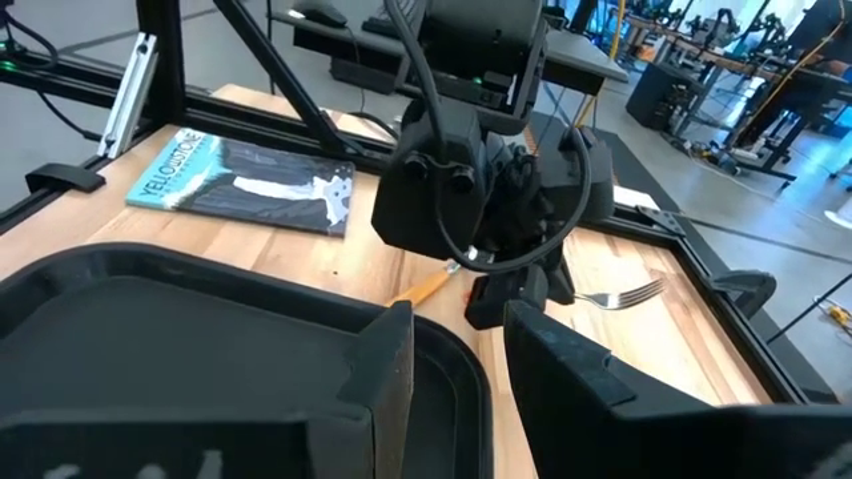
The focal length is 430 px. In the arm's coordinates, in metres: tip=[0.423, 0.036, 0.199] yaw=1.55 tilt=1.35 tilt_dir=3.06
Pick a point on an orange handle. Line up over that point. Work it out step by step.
Orange handle: pixel (425, 288)
Where the gripper would land: below the image
Error right in the image ≈ 0.041 m
Error up in the image ≈ 0.248 m
Image right, in the arm's axes = (cos(yaw), sin(yaw)) = (cos(1.55), sin(1.55)) = (0.021, 1.000)
Image up, in the arm's axes = (-sin(yaw), cos(yaw)) = (-1.000, 0.021)
Move = error right · image right + error up · image up = 0.041 · (0.021, 1.000) + 0.248 · (-1.000, 0.021) = (-0.247, 0.046) m
Target = tip + move = (0.423, 0.036) + (-0.247, 0.046) = (0.176, 0.082) m
Length of the move = √((-0.247)² + 0.046²) = 0.251 m
Already lined up (within 0.02 m)? 0.251 ≥ 0.02, so no
